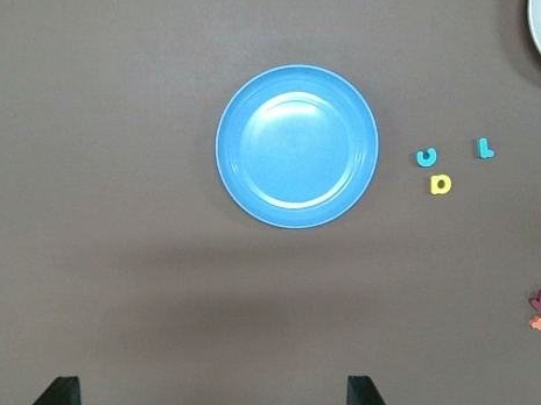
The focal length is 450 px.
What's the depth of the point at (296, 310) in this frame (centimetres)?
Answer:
60.4 centimeters
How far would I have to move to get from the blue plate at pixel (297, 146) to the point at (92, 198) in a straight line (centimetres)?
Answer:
27.1 centimeters
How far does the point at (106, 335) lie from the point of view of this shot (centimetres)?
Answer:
59.4 centimeters
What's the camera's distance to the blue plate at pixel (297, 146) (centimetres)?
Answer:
57.2 centimeters
